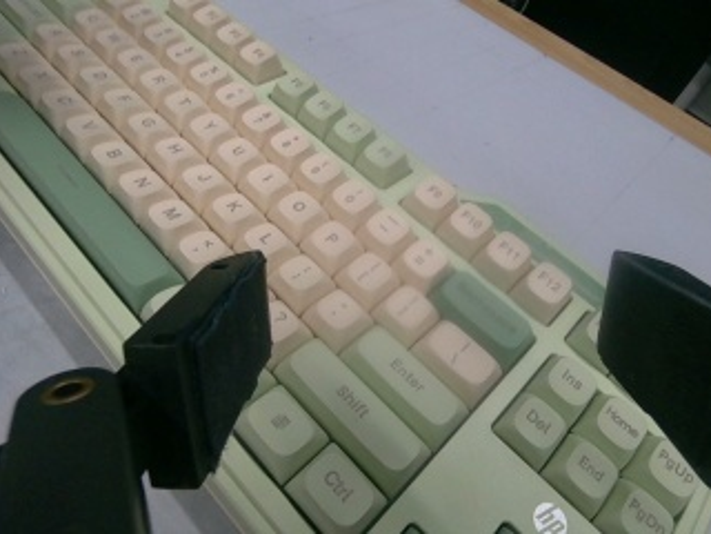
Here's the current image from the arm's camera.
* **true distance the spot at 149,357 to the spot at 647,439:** 14.9 centimetres
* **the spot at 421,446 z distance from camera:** 13.7 centimetres
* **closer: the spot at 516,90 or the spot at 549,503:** the spot at 549,503
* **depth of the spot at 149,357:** 6.7 centimetres
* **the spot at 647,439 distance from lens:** 14.4 centimetres
